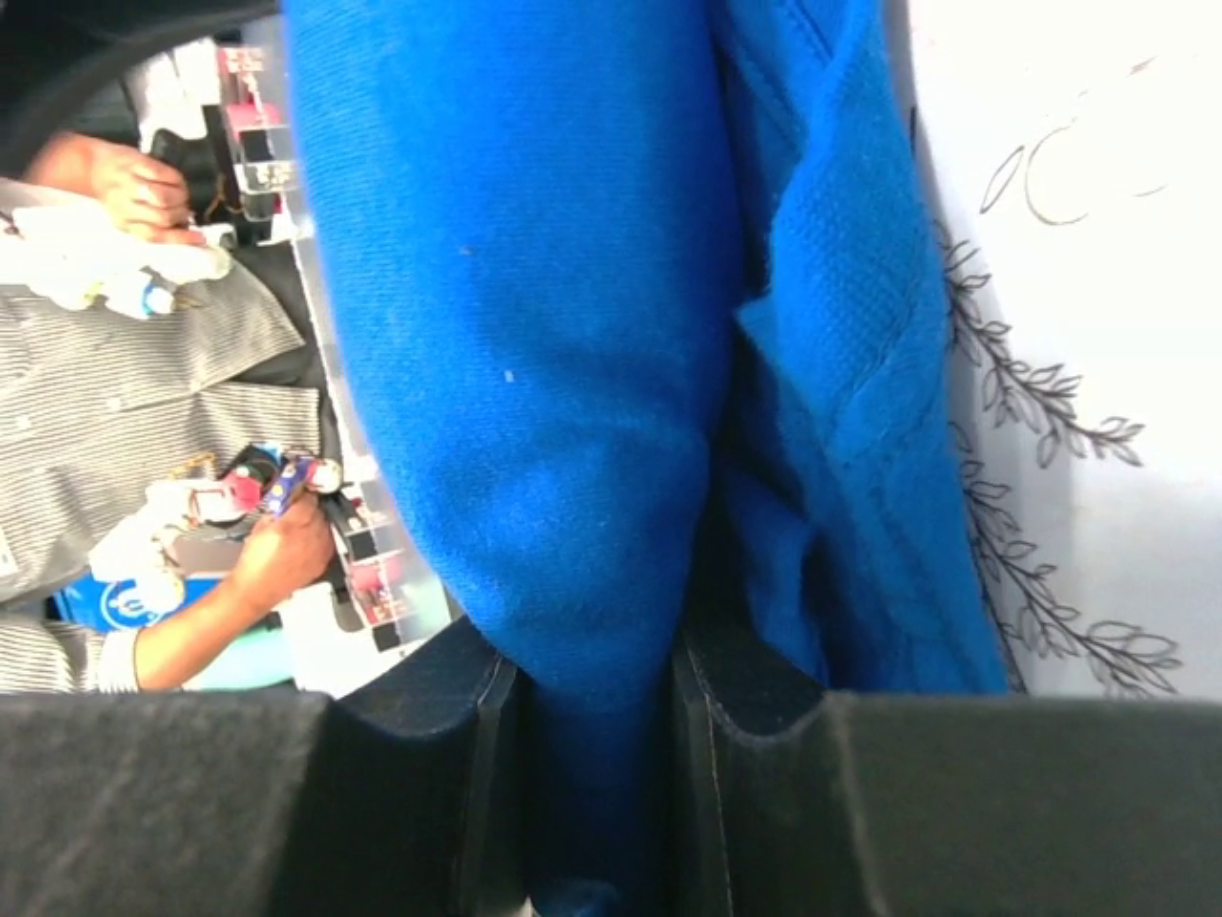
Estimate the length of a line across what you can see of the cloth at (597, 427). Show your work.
Physical size ≈ 6.5 cm
Opposite edges: (386, 474), (944, 352)
Apparent size = sqrt((944 - 386)^2 + (474 - 352)^2) = 571 px
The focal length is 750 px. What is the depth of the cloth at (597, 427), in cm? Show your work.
Distance = focal length * physical size / apparent size = 750 * 6.5 / 571 = 8.5 cm
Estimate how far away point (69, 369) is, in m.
0.909
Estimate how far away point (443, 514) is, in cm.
8.7
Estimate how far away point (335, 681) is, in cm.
206.2
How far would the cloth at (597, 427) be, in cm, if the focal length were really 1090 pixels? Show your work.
Distance = focal length * physical size / apparent size = 1090 * 6.5 / 571 = 12.4 cm
